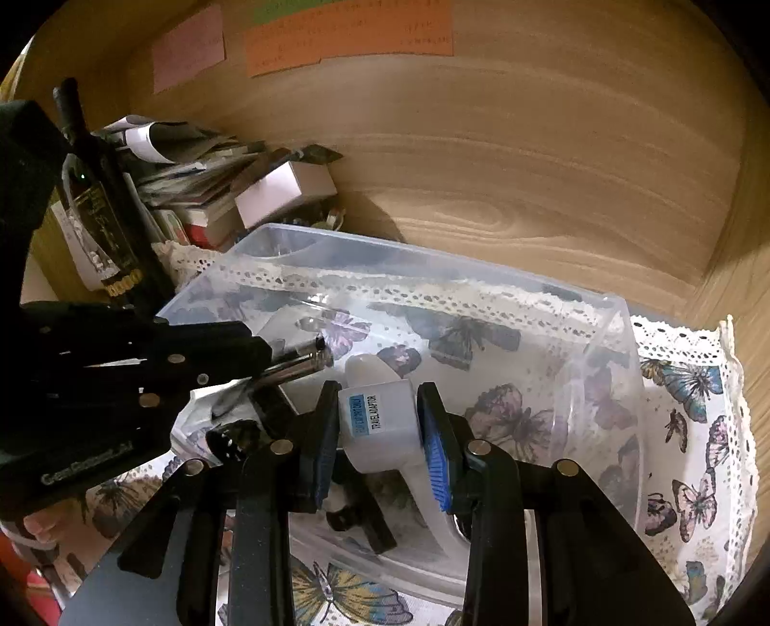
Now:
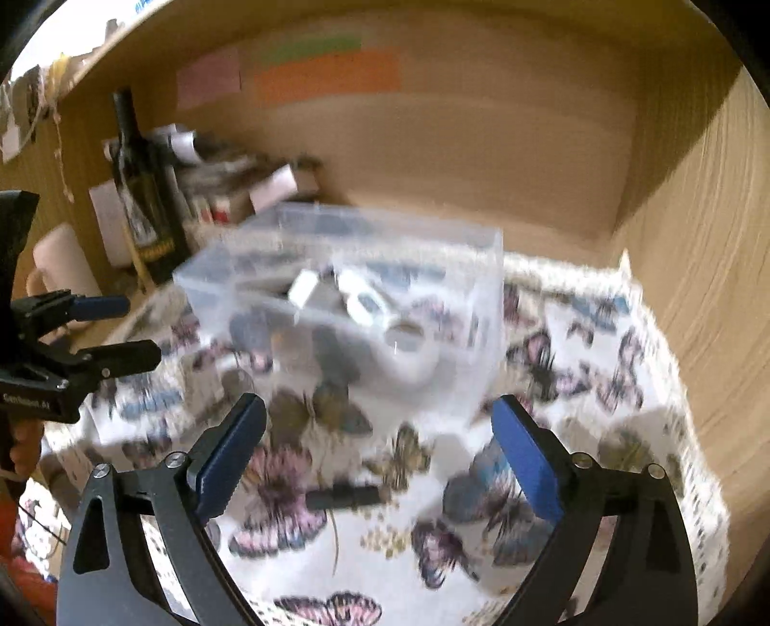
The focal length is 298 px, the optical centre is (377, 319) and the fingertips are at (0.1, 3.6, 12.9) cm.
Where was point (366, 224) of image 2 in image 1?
[404, 254]
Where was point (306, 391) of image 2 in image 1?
[319, 561]
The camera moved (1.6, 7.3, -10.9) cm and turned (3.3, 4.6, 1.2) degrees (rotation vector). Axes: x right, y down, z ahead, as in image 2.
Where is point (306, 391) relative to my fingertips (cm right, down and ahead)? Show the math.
In image 1: (319, 561)
Lens distortion: too large to triangulate
Depth ~ 21.2 cm
Right of the camera ~ -5.2 cm
Down from the camera ~ 5.3 cm
Offset = (right, down, depth) - fingertips = (-5.2, 5.3, 21.2) - (0.1, 3.6, 12.9) = (-5.3, 1.7, 8.3) cm
Is that point where the fingertips would close? no
